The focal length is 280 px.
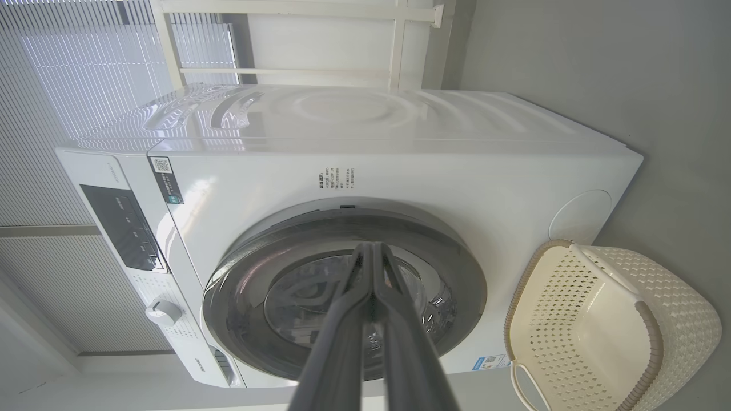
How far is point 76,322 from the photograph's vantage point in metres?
1.646

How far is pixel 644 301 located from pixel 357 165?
1.234 ft

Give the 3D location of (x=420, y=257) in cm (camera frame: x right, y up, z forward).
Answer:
(8.3, -4.5, 41.1)

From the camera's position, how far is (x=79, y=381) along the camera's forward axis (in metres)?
1.655

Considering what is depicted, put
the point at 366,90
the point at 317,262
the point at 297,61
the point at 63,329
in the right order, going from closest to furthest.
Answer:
the point at 317,262 → the point at 366,90 → the point at 297,61 → the point at 63,329

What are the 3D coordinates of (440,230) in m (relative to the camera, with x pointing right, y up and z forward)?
(0.106, -0.006, 0.387)

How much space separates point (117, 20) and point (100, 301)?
1.464 meters

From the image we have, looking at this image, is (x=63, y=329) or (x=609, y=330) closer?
(x=609, y=330)

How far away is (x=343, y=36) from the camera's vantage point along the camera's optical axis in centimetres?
111.5

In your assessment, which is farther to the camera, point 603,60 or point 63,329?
point 63,329

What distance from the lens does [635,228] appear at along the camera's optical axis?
0.443 meters

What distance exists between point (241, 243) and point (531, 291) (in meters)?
0.517

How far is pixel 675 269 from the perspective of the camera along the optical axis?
0.386m

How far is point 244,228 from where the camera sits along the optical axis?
404 millimetres

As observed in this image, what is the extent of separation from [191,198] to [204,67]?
1075 millimetres

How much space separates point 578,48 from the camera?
0.539 meters

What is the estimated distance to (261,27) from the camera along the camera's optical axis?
1078 millimetres

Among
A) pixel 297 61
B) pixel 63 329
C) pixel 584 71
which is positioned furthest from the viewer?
pixel 63 329

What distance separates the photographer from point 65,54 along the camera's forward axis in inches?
40.11

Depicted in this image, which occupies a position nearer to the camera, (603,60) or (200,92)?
(603,60)

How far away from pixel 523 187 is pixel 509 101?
1.286 ft

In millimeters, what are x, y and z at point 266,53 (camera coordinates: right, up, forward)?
(-391, 703, 1130)

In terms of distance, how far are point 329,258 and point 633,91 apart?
0.563 meters
